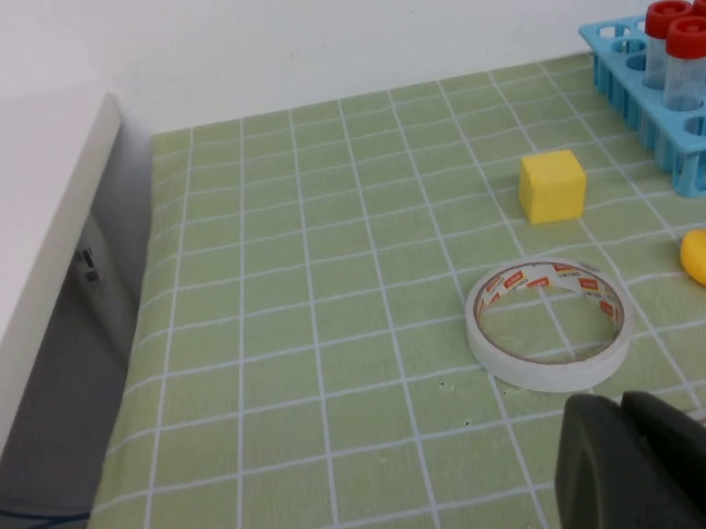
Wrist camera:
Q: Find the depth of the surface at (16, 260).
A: 17.7 in
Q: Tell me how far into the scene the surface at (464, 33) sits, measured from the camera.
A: 26.0 in
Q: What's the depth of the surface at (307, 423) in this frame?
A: 15.2 in
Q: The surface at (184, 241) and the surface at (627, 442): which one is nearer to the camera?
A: the surface at (627, 442)
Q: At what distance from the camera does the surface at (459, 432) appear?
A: 14.5 in
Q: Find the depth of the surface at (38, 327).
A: 17.0 in
